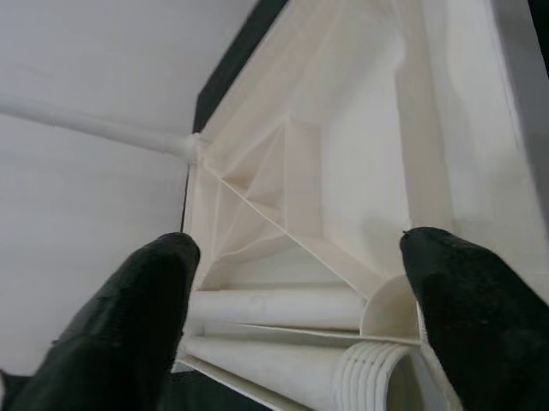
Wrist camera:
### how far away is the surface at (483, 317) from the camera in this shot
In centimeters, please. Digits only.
6.5

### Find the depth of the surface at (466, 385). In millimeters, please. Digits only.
70

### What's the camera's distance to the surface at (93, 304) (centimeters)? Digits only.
6.6

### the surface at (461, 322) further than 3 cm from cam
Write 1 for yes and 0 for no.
1

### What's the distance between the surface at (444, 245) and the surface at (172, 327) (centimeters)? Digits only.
6.5

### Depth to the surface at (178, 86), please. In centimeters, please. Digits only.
84.4

